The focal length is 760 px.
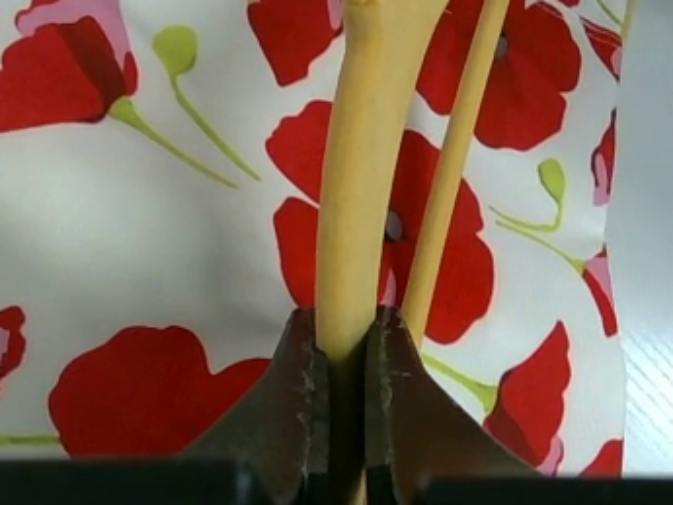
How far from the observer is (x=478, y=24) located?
20.5 cm

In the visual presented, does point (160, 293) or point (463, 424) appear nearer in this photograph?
point (463, 424)

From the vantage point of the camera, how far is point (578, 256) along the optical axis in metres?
0.217

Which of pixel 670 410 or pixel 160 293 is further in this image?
pixel 670 410

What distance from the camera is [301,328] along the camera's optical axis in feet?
0.429

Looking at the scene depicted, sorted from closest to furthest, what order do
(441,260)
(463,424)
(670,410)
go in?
(463,424)
(441,260)
(670,410)

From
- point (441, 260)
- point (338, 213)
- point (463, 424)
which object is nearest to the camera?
point (463, 424)

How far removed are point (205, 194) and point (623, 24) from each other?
5.99 inches

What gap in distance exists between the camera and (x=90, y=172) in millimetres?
164

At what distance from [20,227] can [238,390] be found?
0.057 metres

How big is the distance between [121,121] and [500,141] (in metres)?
0.100

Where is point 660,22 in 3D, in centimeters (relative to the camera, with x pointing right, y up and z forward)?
(11.7, 8.3, 26.7)

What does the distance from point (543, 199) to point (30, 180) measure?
13.3 centimetres

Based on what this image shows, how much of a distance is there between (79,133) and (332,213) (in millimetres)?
70

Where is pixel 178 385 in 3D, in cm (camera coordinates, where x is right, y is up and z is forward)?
(-3.3, -2.8, 16.2)

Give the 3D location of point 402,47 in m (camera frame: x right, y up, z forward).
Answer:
(0.011, 0.035, 0.129)

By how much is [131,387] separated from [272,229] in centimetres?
4.7

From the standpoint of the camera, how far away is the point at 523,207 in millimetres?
208

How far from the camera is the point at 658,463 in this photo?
0.238m

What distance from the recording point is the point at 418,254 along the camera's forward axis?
18.7 cm

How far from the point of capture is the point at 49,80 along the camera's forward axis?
160 millimetres

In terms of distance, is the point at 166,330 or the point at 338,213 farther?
the point at 166,330

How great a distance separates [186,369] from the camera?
163mm
